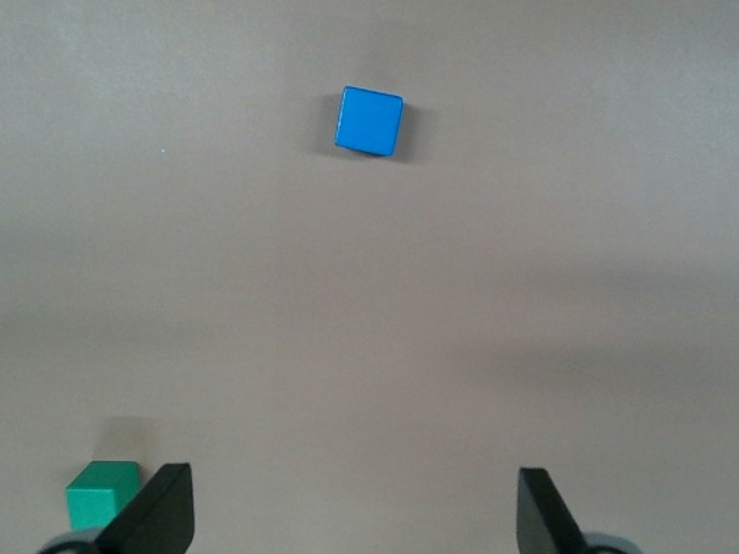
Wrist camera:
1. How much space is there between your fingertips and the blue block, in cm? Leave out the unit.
34.9
